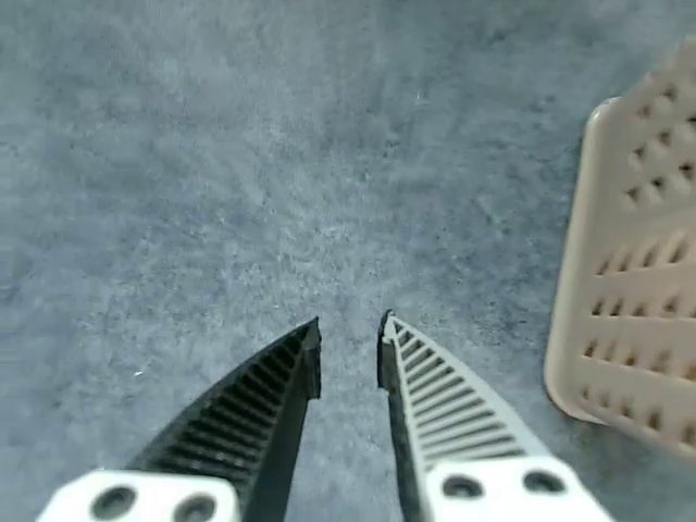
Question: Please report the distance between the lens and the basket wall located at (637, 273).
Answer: 6.1 in.

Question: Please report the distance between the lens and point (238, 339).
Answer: 8.7 in.

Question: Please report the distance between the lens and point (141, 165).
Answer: 9.3 in.

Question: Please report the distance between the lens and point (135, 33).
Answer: 9.6 in.

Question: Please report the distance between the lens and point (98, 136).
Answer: 9.4 in.

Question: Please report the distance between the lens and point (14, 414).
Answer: 8.9 in.

